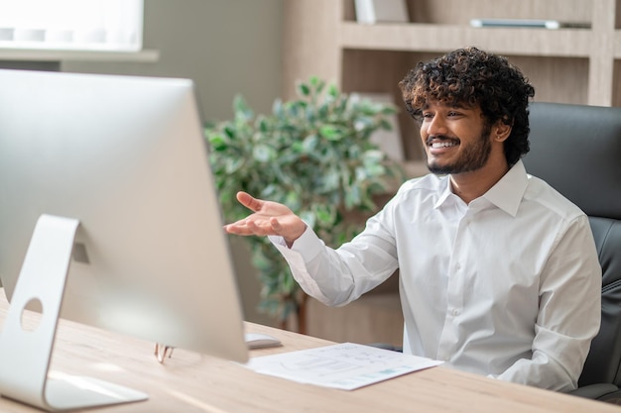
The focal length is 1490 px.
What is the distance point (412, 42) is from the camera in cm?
538

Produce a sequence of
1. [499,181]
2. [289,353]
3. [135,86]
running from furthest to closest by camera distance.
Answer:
[499,181], [289,353], [135,86]

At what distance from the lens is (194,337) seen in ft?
6.67

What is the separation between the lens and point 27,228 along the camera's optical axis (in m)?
2.26

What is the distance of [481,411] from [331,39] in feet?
12.3

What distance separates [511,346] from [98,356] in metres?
0.88

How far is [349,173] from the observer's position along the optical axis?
5123 millimetres

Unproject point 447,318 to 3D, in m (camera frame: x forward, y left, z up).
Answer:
(3.06, -0.28, -0.23)

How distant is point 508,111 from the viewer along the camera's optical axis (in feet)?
9.96

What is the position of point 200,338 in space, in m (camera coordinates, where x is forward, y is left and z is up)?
(2.02, 0.15, -0.18)

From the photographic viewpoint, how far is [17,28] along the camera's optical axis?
497cm

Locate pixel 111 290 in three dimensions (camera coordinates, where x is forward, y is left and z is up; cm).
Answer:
(216, 29, -12)

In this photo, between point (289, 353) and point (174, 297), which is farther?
point (289, 353)

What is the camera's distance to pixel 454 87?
2.96m

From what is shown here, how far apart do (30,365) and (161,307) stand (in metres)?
0.22

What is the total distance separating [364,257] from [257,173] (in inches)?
80.0

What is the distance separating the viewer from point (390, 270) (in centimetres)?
328

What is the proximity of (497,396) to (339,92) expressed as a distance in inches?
137

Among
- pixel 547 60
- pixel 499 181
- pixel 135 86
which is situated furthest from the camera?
pixel 547 60

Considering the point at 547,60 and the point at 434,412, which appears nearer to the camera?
the point at 434,412

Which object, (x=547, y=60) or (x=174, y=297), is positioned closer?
(x=174, y=297)

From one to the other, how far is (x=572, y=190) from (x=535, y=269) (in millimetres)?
339

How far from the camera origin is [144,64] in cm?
549
